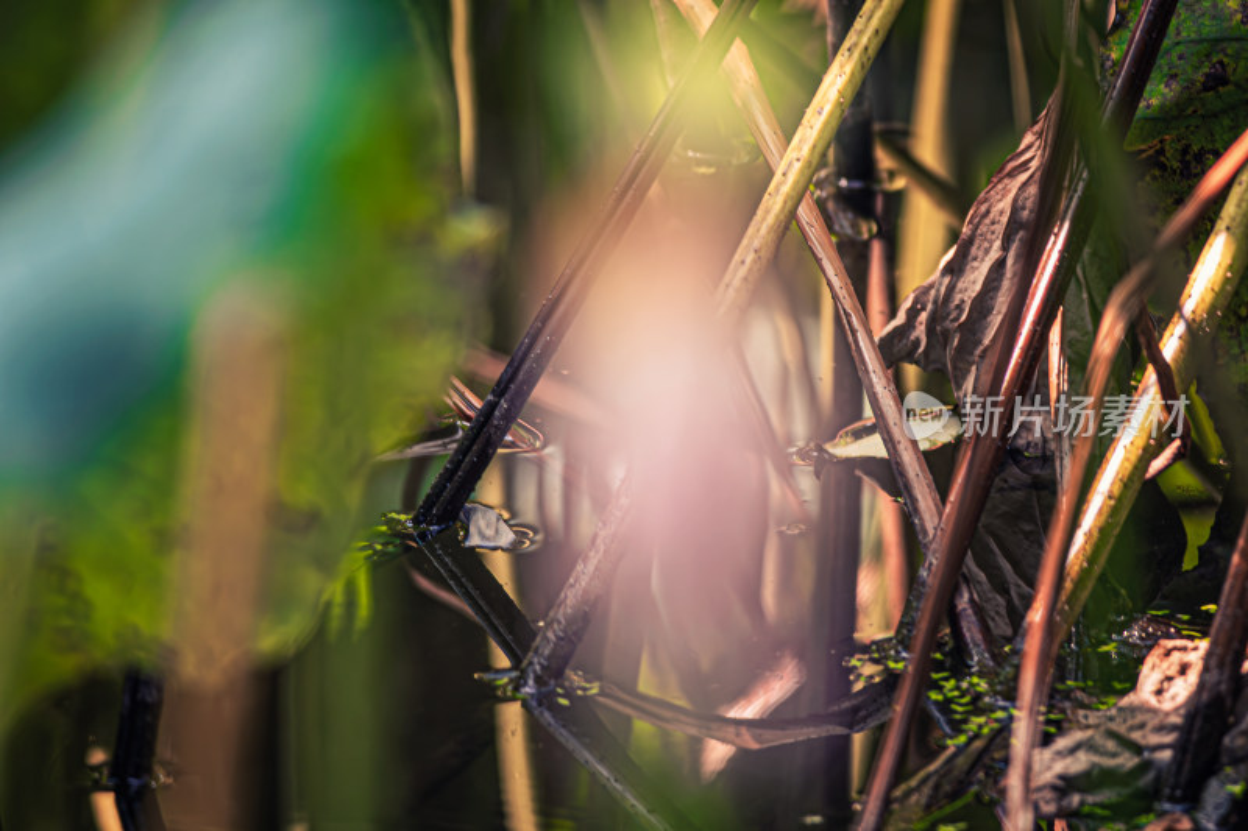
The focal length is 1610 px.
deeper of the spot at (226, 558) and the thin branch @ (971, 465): The spot at (226, 558).
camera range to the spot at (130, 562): 27.9 inches.
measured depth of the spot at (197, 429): 29.4 inches.
